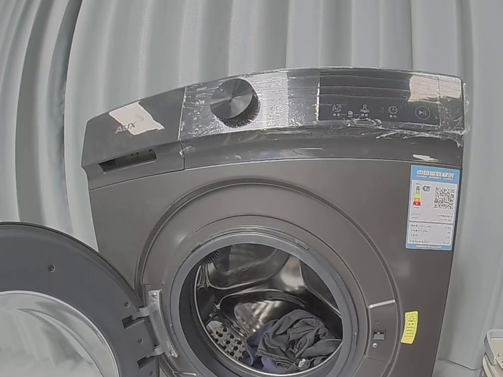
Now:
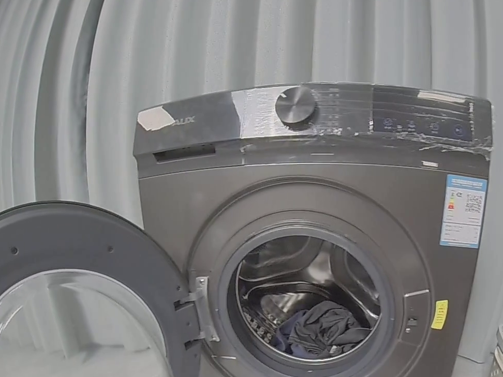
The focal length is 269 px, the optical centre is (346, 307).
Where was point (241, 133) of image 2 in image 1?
[180, 135]
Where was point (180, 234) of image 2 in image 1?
[130, 245]
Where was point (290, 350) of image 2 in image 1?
[258, 364]
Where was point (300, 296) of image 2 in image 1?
[276, 304]
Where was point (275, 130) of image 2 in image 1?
[213, 128]
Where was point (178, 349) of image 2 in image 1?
[130, 368]
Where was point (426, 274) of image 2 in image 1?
[391, 282]
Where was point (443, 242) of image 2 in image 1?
[410, 244]
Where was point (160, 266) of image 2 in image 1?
[105, 281]
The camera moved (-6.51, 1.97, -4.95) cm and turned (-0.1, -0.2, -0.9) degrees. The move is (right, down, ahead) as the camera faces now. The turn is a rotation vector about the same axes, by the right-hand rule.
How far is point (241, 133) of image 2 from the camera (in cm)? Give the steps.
In image 1: (180, 135)
Lens distortion: too large to triangulate
Estimated depth: about 34.0 cm
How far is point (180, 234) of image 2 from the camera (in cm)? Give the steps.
In image 1: (130, 245)
Lens distortion: too large to triangulate
Estimated depth: about 41.7 cm
